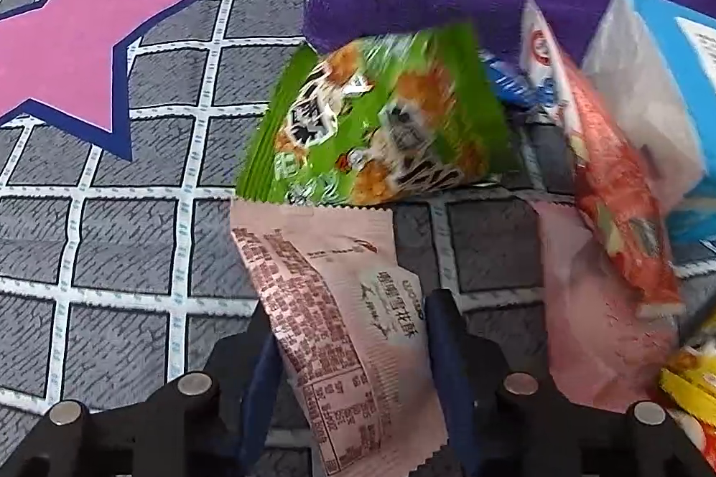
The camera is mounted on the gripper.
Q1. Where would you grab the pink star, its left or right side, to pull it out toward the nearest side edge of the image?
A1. Left.

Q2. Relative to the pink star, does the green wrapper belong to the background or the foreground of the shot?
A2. The foreground.

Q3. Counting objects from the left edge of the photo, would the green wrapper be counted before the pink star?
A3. No.

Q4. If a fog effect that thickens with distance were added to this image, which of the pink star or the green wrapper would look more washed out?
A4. The pink star.

